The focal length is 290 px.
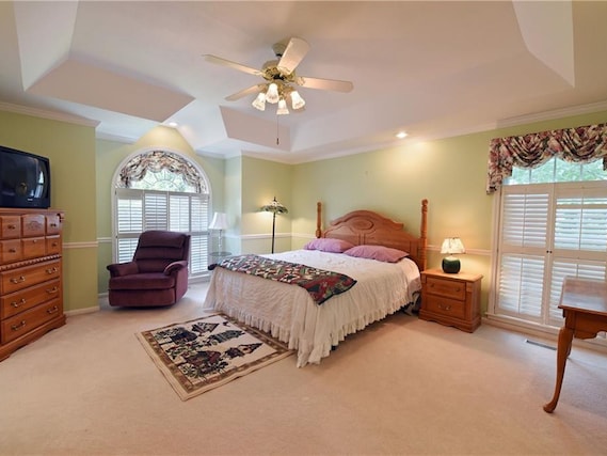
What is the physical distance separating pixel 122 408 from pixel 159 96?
3.25 meters

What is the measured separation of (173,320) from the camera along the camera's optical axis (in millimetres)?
3631

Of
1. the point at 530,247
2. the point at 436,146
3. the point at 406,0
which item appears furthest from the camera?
the point at 436,146

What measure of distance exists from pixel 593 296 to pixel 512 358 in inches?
39.9

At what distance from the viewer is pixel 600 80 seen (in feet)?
8.22

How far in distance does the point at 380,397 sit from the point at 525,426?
93 cm

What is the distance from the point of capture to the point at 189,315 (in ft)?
12.6

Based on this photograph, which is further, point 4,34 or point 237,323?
point 237,323

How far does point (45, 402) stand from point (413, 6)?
3899 mm

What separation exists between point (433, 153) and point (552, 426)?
3.27 m

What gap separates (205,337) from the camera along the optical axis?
315 cm

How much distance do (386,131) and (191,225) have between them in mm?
3846

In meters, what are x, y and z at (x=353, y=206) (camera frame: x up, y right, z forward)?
(0.38, 0.90, 5.13)

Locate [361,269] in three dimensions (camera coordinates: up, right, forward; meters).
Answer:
(-0.51, 0.70, 3.49)

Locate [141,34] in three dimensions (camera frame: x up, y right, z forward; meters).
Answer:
(1.64, -1.37, 2.46)

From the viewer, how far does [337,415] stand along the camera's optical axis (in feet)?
6.51

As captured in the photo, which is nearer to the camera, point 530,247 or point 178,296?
point 530,247

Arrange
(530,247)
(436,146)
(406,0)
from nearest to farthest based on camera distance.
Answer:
(406,0)
(530,247)
(436,146)

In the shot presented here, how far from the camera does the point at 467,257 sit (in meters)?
3.82

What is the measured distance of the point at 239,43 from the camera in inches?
99.9

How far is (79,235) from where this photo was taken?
12.7 ft

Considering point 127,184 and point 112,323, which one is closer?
point 112,323

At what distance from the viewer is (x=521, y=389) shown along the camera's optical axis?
2282mm
